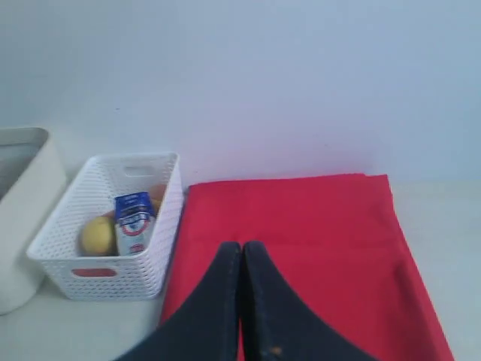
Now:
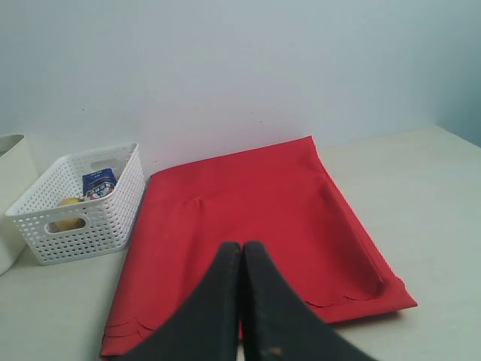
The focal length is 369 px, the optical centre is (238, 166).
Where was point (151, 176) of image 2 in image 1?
[189, 188]
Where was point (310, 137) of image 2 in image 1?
[384, 176]
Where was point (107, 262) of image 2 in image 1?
[136, 315]
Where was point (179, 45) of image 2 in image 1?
[246, 51]
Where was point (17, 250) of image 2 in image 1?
[40, 277]
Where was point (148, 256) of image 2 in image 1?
hidden
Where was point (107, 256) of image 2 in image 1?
[139, 303]
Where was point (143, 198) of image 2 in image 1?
[181, 225]
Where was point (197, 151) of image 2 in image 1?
[246, 169]
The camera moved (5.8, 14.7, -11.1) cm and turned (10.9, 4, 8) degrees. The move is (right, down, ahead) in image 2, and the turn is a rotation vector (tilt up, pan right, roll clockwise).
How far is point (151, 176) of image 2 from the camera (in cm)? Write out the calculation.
Same point in image 1: (189, 188)
Lens distortion: small
With the camera's turn undone = (189, 188) rotated by (-10.9, -4, -8) degrees = (169, 269)
Disparity in y = 269 − 176 = 93 px
Pixels from centre = 269 − 166 = 103 px
Depth = (focal length × move down − pixels from centre × move ahead) / disparity = (369 × 14.7 − 103 × (-11.1)) / 93 = (5424.3 − (-1143.3)) / 93 = 6567.6 / 93 = 70.6 cm
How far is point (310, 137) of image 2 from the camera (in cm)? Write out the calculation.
Same point in image 1: (384, 176)
Lens distortion: small
With the camera's turn undone = (384, 176) rotated by (-10.9, -4, -8) degrees = (362, 227)
Disparity in y = 227 − 137 = 90 px
Pixels from centre = 227 − 166 = 61 px
Depth = (focal length × move down − pixels from centre × move ahead) / disparity = (369 × 14.7 − 61 × (-11.1)) / 90 = (5424.3 − (-677.1)) / 90 = 6101.4 / 90 = 67.8 cm
